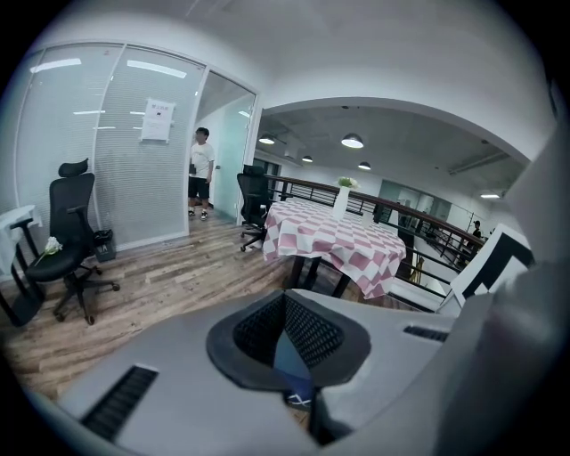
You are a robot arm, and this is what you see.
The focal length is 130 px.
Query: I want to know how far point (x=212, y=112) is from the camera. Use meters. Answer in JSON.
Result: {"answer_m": 2.50}
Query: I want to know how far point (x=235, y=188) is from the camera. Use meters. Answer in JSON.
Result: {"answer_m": 2.30}
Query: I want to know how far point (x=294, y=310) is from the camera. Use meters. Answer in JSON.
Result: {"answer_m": 0.09}
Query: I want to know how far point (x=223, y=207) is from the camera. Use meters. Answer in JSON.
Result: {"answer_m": 2.64}
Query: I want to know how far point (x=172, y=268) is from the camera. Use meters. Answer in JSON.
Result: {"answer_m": 1.08}
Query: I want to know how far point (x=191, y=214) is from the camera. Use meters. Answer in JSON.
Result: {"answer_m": 2.47}
